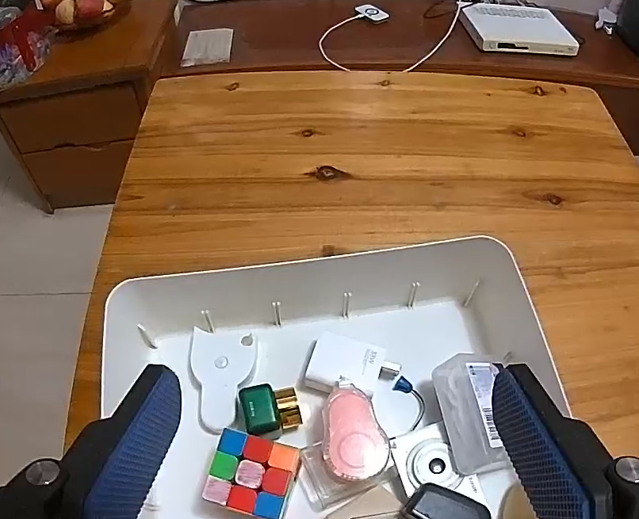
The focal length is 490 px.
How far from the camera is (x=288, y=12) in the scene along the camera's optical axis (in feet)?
4.23

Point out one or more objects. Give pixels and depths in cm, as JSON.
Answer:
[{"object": "white set-top box", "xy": [518, 28], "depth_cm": 118.3}]

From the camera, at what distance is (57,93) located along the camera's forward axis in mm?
980

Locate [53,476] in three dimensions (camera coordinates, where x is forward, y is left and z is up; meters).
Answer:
(0.073, 0.049, -0.040)

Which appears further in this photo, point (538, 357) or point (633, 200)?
point (633, 200)

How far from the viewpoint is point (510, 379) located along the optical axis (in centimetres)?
10.6

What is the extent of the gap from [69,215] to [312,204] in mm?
1121

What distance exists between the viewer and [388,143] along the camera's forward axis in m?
0.55

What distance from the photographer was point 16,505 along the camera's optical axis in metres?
0.07

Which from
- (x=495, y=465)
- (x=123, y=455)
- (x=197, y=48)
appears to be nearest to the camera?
(x=123, y=455)

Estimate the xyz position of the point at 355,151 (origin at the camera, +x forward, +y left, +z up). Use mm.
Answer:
(540, -41, 122)

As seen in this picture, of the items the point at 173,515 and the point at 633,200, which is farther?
the point at 633,200

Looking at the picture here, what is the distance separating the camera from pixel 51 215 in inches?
52.47

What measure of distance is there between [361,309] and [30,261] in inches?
47.07

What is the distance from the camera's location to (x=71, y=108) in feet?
3.36

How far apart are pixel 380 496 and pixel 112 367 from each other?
0.693 feet

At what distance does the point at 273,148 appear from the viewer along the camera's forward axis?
1.782 ft

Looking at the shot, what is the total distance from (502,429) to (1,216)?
1.64 meters
